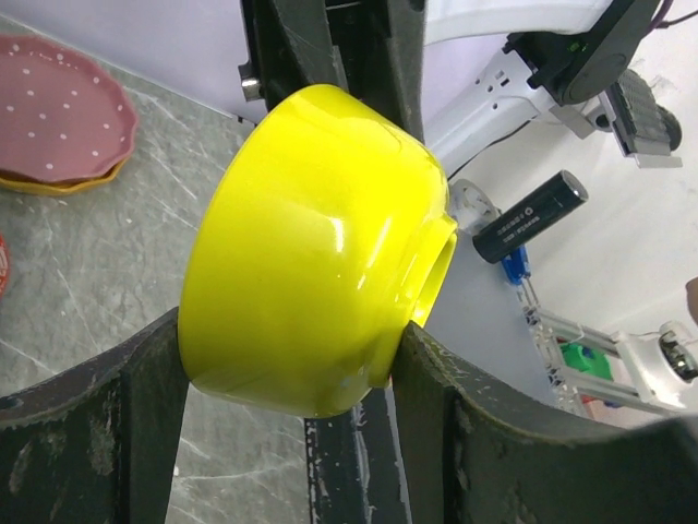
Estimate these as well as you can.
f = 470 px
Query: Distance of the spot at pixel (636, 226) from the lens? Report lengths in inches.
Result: 64.0 inches
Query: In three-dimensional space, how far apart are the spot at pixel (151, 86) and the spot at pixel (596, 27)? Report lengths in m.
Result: 0.544 meters
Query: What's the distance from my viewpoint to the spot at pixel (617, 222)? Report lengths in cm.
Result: 160.8 centimeters
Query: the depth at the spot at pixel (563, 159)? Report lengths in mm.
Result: 1258 millimeters
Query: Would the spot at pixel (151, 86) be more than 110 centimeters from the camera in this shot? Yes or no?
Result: no
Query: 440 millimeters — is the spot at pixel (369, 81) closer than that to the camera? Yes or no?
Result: yes
